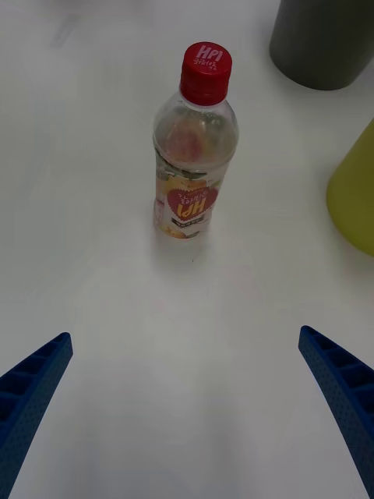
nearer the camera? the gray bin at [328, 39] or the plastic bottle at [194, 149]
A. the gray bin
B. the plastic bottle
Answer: B.
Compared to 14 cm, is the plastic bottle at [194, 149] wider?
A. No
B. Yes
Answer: A.
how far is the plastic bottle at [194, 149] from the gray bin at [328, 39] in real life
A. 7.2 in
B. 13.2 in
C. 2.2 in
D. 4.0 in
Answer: B.
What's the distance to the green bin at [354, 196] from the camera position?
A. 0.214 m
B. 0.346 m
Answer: B.
